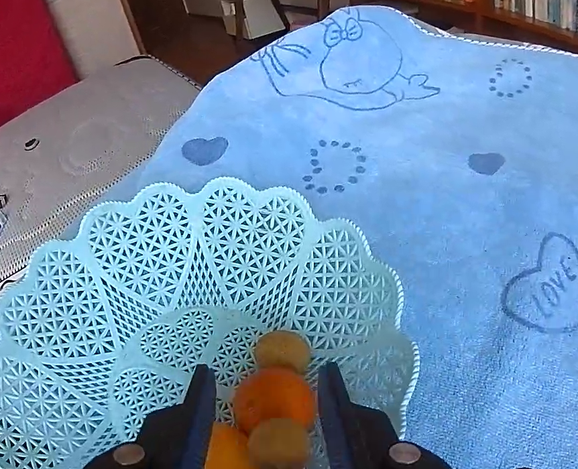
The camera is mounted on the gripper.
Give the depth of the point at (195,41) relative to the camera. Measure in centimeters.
Looks like 360.7 centimeters.
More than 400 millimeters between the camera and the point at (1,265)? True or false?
true
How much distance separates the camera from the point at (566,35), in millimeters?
I'd say 1004 millimeters.
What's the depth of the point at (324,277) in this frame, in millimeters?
It's roughly 226 millimeters from the lens.
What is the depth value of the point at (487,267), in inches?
Looks like 9.3 inches.
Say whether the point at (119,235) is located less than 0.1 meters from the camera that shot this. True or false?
false
